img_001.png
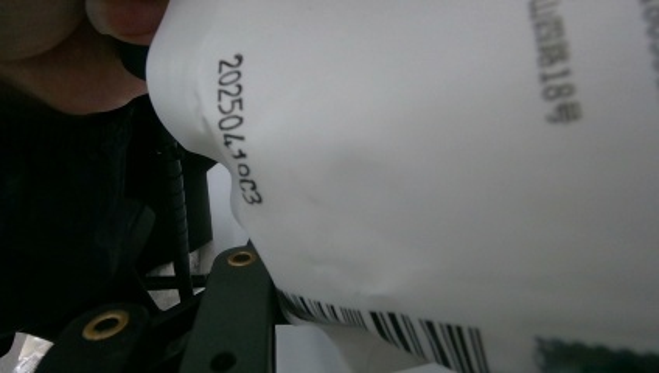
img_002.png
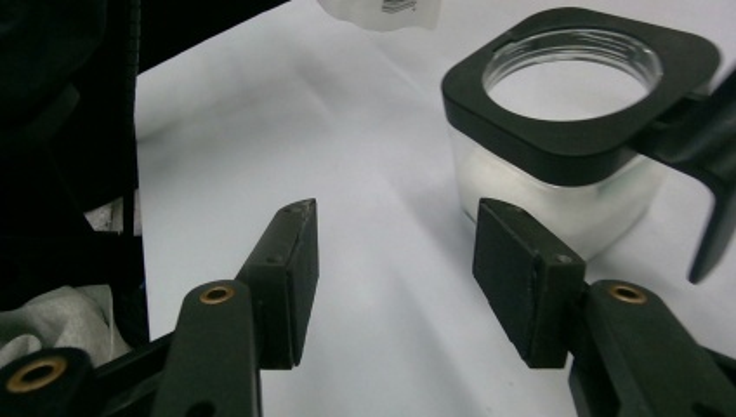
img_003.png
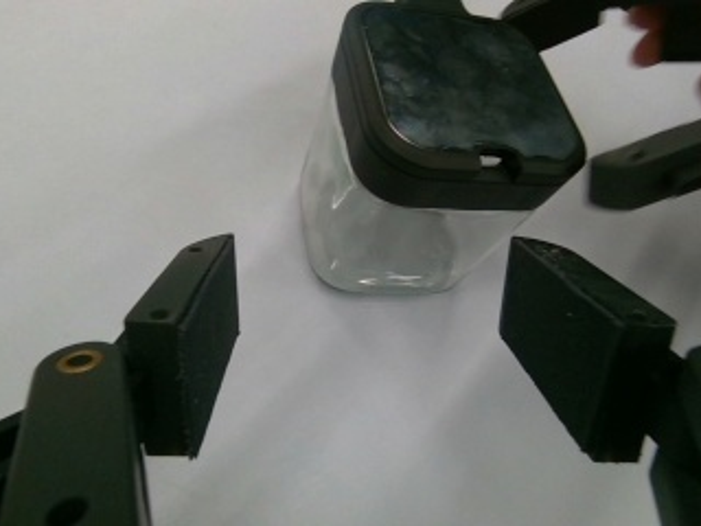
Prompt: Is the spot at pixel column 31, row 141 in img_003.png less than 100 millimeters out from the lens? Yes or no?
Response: No.

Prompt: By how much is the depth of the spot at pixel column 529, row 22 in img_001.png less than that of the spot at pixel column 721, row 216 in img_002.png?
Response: 64 millimeters.

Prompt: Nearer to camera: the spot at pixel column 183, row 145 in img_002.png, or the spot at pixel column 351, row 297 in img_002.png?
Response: The spot at pixel column 351, row 297 in img_002.png.

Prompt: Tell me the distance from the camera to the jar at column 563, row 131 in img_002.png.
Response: 119 millimeters.

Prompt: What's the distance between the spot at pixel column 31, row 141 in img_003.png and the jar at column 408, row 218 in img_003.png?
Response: 166 millimeters.

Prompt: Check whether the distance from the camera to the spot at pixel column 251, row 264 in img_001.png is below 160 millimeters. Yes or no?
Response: Yes.

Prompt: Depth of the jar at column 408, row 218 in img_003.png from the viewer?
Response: 155 millimeters.

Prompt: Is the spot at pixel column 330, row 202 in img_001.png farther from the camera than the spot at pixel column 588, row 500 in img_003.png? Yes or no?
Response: No.

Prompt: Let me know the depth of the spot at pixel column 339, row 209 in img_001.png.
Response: 62 millimeters.

